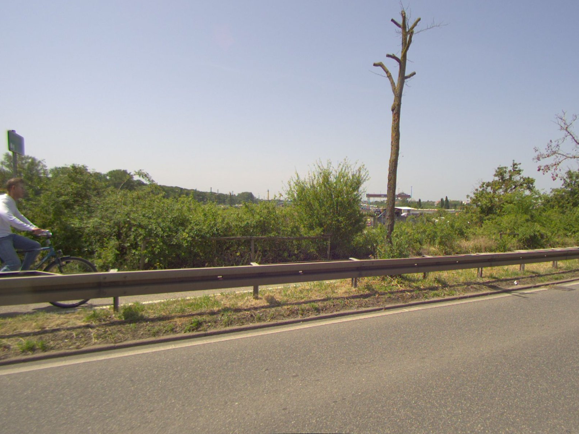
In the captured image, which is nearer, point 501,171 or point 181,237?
point 181,237

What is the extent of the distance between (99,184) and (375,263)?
686cm

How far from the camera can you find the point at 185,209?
9131 millimetres

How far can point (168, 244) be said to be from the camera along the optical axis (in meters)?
8.01

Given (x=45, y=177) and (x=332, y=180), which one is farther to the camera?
(x=332, y=180)

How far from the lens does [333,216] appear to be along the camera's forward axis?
34.5 ft

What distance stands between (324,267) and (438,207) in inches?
475

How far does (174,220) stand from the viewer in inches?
325

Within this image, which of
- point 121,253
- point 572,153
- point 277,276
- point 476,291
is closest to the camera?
point 277,276

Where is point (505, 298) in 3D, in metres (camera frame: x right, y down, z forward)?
(4.29, 1.55, 6.80)

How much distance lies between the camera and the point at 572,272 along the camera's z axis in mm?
9800

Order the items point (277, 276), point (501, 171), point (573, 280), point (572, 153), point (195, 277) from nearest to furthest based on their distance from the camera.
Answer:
point (195, 277) → point (277, 276) → point (573, 280) → point (572, 153) → point (501, 171)

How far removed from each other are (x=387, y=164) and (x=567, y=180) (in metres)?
34.0

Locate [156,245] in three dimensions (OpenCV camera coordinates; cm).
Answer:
(-279, 58, 774)

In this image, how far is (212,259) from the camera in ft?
27.9

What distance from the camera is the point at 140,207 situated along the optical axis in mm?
8121

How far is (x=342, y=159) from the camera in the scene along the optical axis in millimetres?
10931

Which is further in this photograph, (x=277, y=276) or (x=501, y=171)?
(x=501, y=171)

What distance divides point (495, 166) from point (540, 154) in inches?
713

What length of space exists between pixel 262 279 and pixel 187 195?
17.6ft

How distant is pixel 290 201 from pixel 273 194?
4.17ft

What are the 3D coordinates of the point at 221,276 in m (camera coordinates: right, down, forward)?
(-0.96, 0.82, 5.16)

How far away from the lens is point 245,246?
944 cm
